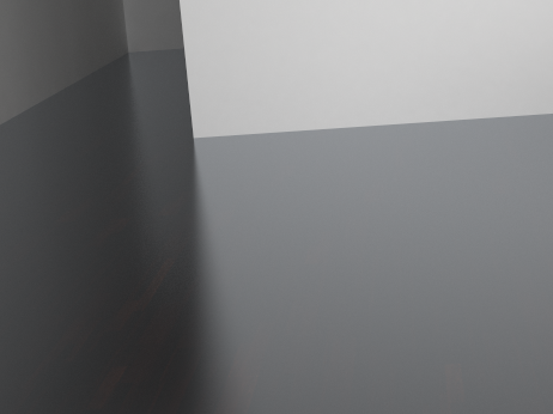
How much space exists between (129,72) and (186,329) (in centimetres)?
563

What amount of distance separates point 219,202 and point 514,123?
180 cm

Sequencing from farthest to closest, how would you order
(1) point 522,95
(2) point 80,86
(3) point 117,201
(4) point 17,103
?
(2) point 80,86, (4) point 17,103, (1) point 522,95, (3) point 117,201

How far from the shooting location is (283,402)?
8.98 feet

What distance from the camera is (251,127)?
585 cm

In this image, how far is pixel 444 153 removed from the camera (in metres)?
5.02

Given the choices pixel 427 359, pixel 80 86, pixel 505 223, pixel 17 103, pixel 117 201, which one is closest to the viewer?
pixel 427 359

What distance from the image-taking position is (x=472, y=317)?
3112 mm

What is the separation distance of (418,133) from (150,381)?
288 cm

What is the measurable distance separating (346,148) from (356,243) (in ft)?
4.92

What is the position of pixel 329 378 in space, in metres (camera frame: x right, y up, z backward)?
(0.14, -0.44, -2.84)

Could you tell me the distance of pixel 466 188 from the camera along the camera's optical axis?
441 cm

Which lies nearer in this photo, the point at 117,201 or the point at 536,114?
the point at 117,201

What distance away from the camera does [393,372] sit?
2.83 m

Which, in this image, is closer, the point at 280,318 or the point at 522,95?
the point at 280,318

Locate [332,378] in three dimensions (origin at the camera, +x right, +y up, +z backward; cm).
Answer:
(15, -44, -283)

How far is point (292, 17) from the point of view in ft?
18.5

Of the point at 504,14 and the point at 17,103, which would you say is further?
the point at 17,103

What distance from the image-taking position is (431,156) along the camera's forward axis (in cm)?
500

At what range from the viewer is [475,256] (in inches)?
142

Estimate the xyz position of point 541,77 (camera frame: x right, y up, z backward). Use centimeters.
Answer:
(143, 69, -559)

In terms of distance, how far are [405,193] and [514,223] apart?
2.11ft

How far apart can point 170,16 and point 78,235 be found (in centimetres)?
575
